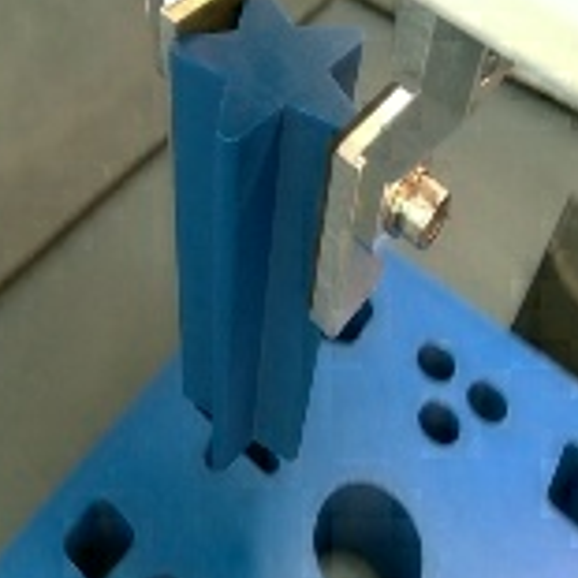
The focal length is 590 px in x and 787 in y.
[request] please estimate depth for the point at (113, 460)
Round it.
[reply] The point at (113, 460) has a depth from the camera of 24cm.
[request] From the point at (203, 274), how far is the point at (550, 482)? Round it.
[reply] Measured point to point, the point at (203, 274) and the point at (550, 482) are 18cm apart.
[request] What's the z-distance of the point at (203, 274) from the camera? Round it.
[reply] Measured from the camera, the point at (203, 274) is 15cm away.
[request] Is the camera closer to the point at (550, 482) than to the point at (203, 553)?
[reply] No.
[request] distance from camera to the point at (91, 300)? Round it.
[reply] Looking through the camera, the point at (91, 300) is about 34cm away.
[request] So how far is the point at (236, 434) from the point at (203, 553)? Round it.
[reply] The Euclidean distance from the point at (236, 434) to the point at (203, 553) measures 7cm.
[request] What is the depth value of the point at (289, 538)? Round it.
[reply] From the viewpoint of this photo, the point at (289, 538) is 23cm away.
